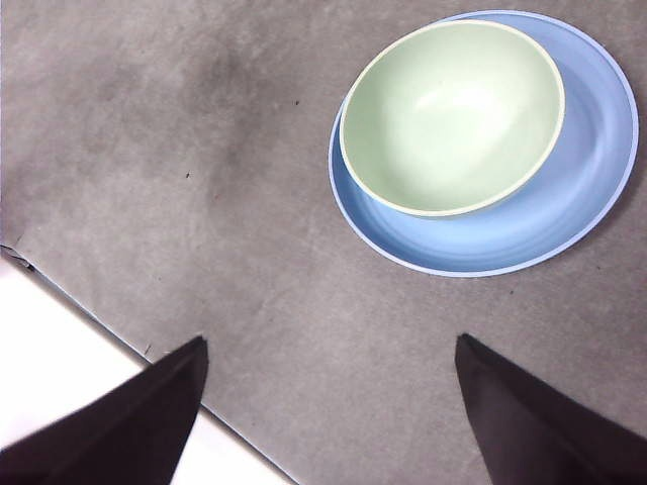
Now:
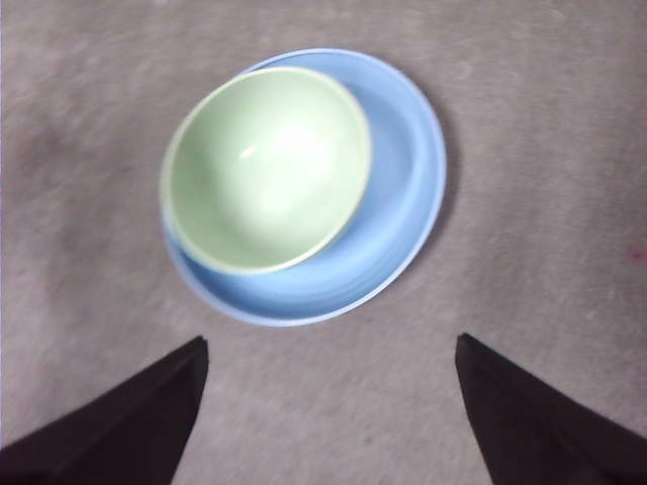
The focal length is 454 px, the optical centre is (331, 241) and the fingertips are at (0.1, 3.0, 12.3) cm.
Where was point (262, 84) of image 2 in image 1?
[454, 36]
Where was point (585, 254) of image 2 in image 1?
out of view
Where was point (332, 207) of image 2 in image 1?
[497, 171]
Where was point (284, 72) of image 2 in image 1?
[483, 25]
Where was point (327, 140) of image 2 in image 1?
[507, 104]
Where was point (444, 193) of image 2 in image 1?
[626, 182]
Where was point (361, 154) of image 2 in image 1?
[551, 121]
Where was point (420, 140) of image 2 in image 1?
[608, 122]
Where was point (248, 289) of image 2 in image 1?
[393, 234]
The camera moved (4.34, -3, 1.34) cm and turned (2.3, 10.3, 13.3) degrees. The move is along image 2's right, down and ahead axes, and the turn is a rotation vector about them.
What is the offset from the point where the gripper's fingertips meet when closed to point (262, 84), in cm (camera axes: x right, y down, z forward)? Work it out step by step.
In image 1: (454, 36)
Lens distortion: small
Corrected for the turn = (454, 36) rotated by (-2.3, -10.3, -13.3) degrees = (323, 49)
Shift in x = 323 - 262 = 61 px
Pixels from centre = 323 - 331 = -8 px
Depth = (focal length * move right - pixels from centre * move ahead) / shift = (454 * 4.34 - (-8) * 1.34) / 61 = (1970.36 - (-10.72)) / 61 = 1981.08 / 61 = 32.5 cm
Right of the camera = (x - centre x) * depth / focal length = (262 - 331) * 32.5 / 454 = -4.9 cm
Down from the camera = (y - centre y) * depth / focal length = (84 - 241) * 32.5 / 454 = -11.2 cm
Offset = (right, down, depth) - fingertips = (-4.9, -11.2, 32.5) - (0.1, 3.0, 12.3) = (-5.0, -14.2, 20.2) cm
Would the fingertips close on that exact spot? no
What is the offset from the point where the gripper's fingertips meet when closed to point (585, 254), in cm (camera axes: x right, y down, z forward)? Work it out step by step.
In image 1: out of view, so can't triangulate
Estimated depth ≈ 28.1 cm
Right of the camera = (x - centre x) * depth / focal length = (585 - 331) * 28.1 / 454 = 15.7 cm
Down from the camera = (y - centre y) * depth / focal length = (254 - 241) * 28.1 / 454 = 0.8 cm
Offset = (right, down, depth) - fingertips = (15.7, 0.8, 28.1) - (0.1, 3.0, 12.3) = (15.6, -2.2, 15.8) cm
Would the fingertips close on that exact spot? no
